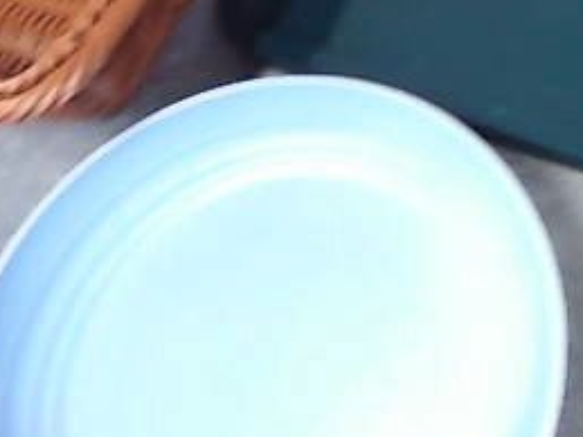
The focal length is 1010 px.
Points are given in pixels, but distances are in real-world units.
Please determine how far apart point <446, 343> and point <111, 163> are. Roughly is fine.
5 inches
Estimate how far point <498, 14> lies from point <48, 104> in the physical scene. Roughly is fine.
6 inches
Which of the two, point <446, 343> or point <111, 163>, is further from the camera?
Point <111, 163>
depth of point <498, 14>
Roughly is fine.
14 inches
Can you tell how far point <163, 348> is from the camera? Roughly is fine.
14 inches
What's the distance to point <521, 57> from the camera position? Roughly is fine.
14 inches
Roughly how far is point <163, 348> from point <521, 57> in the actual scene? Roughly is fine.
6 inches
